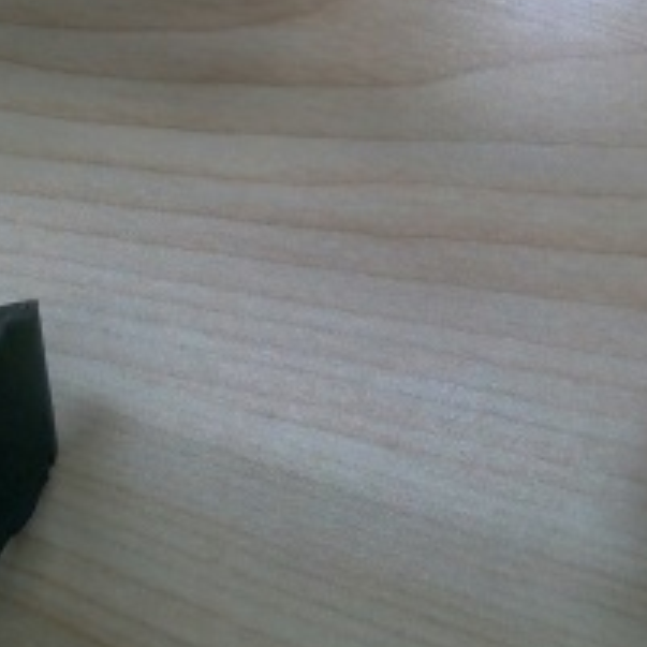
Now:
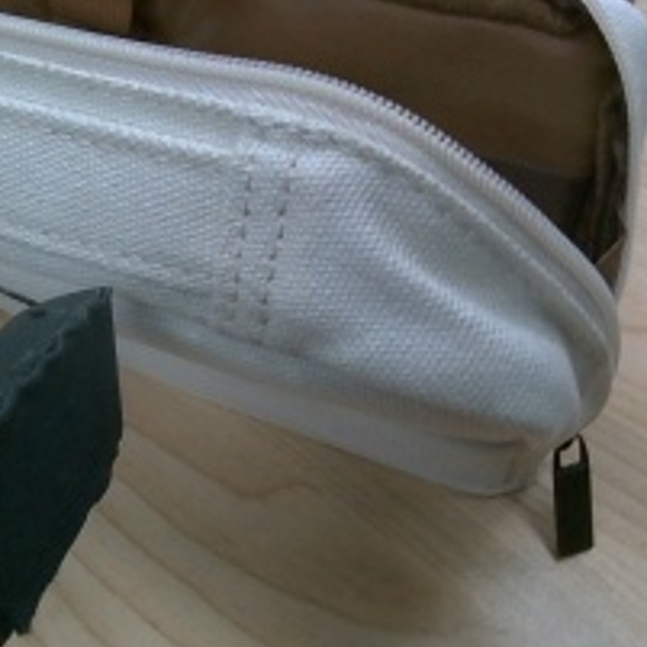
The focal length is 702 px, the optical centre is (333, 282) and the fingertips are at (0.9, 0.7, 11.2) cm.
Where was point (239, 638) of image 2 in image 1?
[78, 80]
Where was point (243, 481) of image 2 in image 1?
out of view
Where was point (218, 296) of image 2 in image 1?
out of view
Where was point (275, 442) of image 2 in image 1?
out of view
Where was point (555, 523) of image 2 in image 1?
out of view
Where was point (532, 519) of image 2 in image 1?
out of view
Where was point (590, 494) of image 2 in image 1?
out of view
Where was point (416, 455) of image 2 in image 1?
out of view
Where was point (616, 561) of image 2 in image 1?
out of view
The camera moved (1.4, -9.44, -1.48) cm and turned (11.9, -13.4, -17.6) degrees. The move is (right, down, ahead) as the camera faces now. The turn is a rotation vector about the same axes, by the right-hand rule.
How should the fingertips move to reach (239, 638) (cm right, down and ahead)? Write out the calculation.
Match in image 1: (78, 80)
Lens distortion: small
With the camera's turn undone = (78, 80) rotated by (-11.9, 13.4, 17.6) degrees = (301, 198)
Disparity in y = 198 - 638 = -440 px
Pixels from centre = 198 - 282 = -84 px
Depth = (focal length * move down - pixels from centre * move ahead) / disparity = (702 * (-9.44) - (-84) * (-1.48)) / (-440) = (-6626.88 - 124.32) / (-440) = -6751.2 / (-440) = 15.3 cm
Right of the camera = (x - centre x) * depth / focal length = (239 - 333) * 15.3 / 702 = -2.0 cm
Down from the camera = (y - centre y) * depth / focal length = (638 - 282) * 15.3 / 702 = 7.8 cm
From the fingertips = (right, down, depth) - fingertips = (-2.0, 7.8, 15.3) - (0.9, 0.7, 11.2) = (-2.9, 7.1, 4.1) cm
If I closed now, would that point be between the fingertips? no
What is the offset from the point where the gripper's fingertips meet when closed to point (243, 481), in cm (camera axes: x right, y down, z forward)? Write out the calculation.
Match in image 1: out of view, so can't triangulate
Estimated depth ~ 17.5 cm
Right of the camera = (x - centre x) * depth / focal length = (243 - 333) * 17.5 / 702 = -2.2 cm
Down from the camera = (y - centre y) * depth / focal length = (481 - 282) * 17.5 / 702 = 5.0 cm
From the fingertips = (right, down, depth) - fingertips = (-2.2, 5.0, 17.5) - (0.9, 0.7, 11.2) = (-3.1, 4.3, 6.3) cm
If I closed now, would that point be between the fingertips? no
